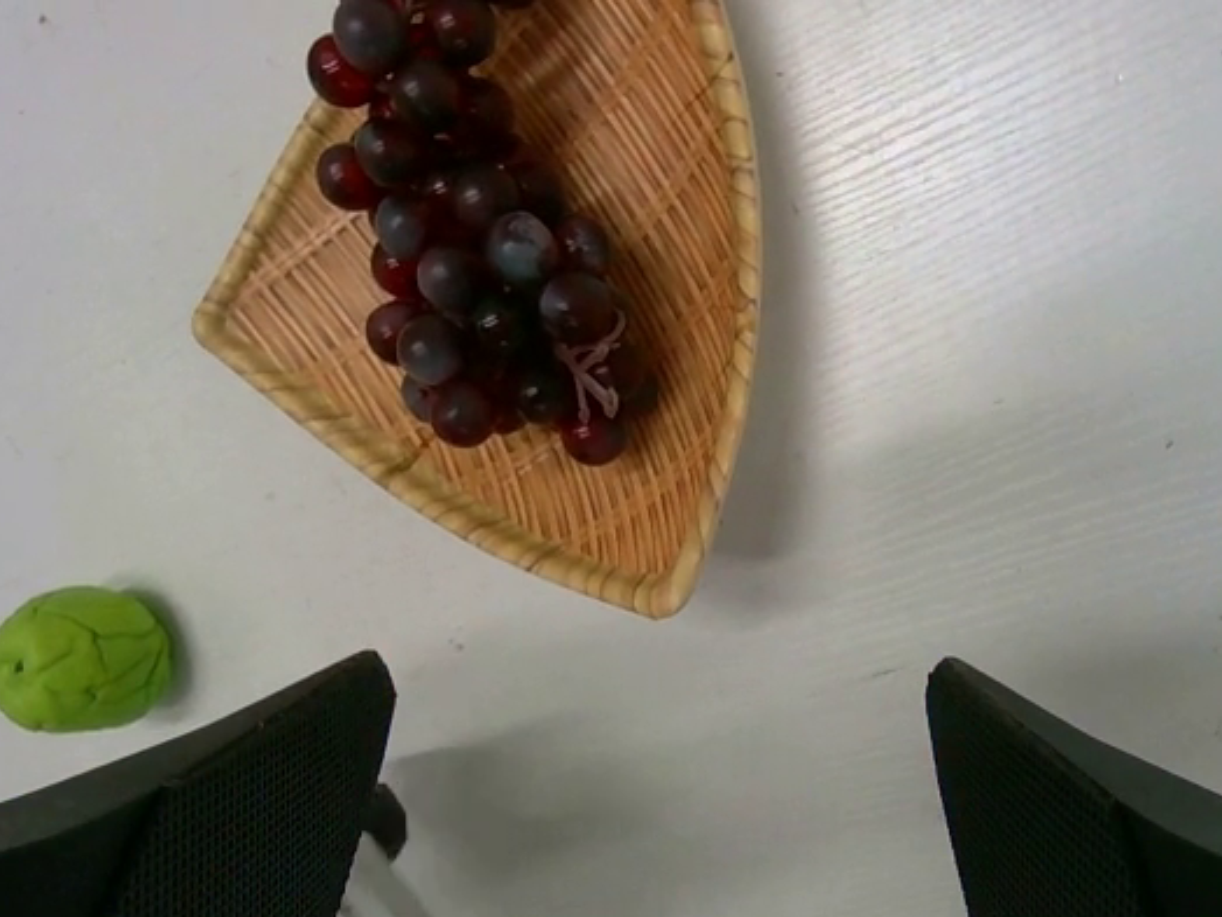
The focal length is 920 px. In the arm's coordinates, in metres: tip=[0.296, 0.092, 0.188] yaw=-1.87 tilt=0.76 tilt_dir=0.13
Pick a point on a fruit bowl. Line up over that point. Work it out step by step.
Fruit bowl: at (626, 87)
Going straight down, the gripper lands at: (869, 525)
Error right in the picture ≈ -0.080 m
Error up in the picture ≈ 0.140 m
Picture right, in the arm's axes = (cos(yaw), sin(yaw)) = (cos(-1.87), sin(-1.87)) = (-0.295, -0.956)
Picture up, in the arm's axes = (-sin(yaw), cos(yaw)) = (0.956, -0.295)
Move = error right × picture right + error up × picture up = -0.080 × (-0.295, -0.956) + 0.140 × (0.956, -0.295) = (0.157, 0.035) m
Goal = tip + move = (0.296, 0.092) + (0.157, 0.035) = (0.453, 0.127) m
Length of the move = √(0.157² + 0.035²) = 0.161 m
Lined up before the move (within 0.02 m)? 0.161 ≥ 0.02, so no
